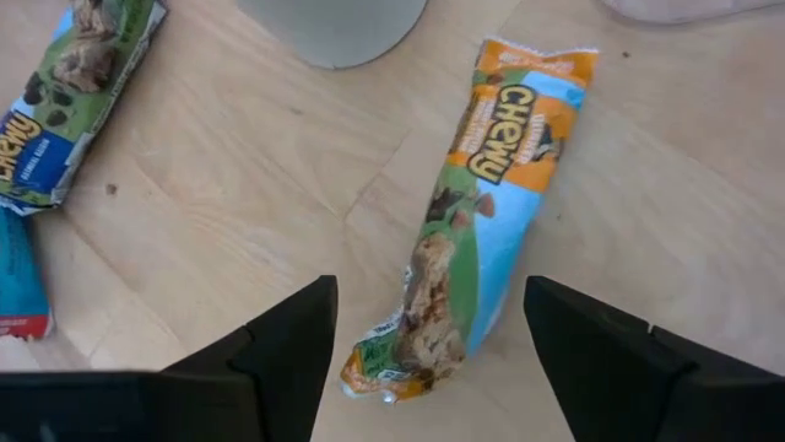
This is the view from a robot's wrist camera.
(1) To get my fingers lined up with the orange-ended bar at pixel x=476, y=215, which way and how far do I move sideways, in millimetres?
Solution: 15 millimetres to the right
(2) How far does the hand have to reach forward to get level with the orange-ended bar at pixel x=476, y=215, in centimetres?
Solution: 2.3 centimetres
